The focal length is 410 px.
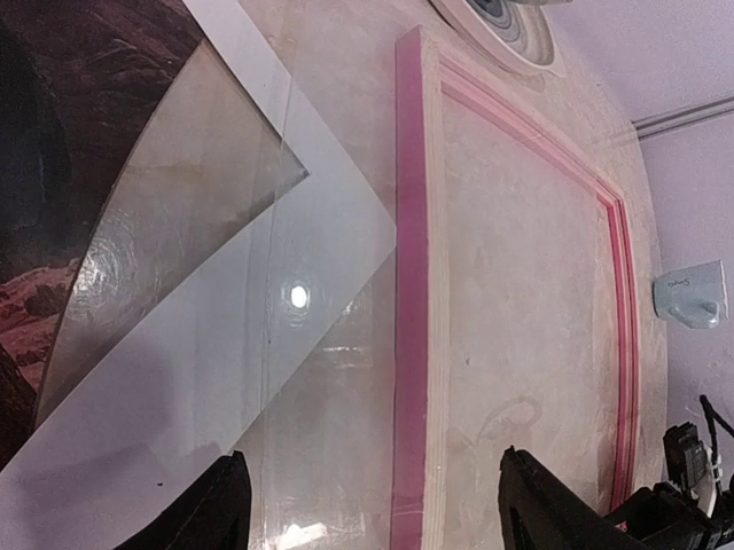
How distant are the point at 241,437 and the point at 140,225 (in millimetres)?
79

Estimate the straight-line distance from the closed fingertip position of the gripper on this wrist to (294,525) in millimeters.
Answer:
66

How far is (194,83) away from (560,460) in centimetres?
32.2

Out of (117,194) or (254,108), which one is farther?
(254,108)

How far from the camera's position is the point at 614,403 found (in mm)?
338

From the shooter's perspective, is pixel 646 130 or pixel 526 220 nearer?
pixel 526 220

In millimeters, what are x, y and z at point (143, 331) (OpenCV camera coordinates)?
(-70, 17, 113)

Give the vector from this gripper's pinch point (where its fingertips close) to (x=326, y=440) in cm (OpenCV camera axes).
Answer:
(-1.7, 1.3, 5.3)

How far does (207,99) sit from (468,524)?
241 mm

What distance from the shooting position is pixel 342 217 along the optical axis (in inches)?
6.60

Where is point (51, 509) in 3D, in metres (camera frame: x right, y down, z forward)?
(-0.095, 0.070, 0.080)

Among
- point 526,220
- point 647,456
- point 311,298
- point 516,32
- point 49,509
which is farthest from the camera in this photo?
point 647,456

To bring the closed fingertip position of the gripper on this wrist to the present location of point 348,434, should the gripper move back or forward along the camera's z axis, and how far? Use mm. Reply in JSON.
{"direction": "forward", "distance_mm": 60}

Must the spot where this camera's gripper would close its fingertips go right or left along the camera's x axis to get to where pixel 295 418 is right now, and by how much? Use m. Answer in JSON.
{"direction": "left", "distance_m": 0.028}

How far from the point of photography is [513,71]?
0.277 m

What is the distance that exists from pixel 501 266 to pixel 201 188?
0.575 feet

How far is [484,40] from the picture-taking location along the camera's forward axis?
0.801 ft

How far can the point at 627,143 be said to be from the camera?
534 millimetres

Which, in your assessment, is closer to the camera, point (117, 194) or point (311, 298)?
point (117, 194)

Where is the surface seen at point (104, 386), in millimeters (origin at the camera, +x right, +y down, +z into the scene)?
(-79, 33, 101)

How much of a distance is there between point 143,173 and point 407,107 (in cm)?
13.1

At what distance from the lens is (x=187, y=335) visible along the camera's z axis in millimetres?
122

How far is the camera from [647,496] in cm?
25.5

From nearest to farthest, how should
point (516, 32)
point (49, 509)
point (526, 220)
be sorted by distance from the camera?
point (49, 509), point (526, 220), point (516, 32)

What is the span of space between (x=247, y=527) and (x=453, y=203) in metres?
0.182

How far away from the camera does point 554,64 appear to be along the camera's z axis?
11.81 inches

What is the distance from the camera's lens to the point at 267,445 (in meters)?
0.133
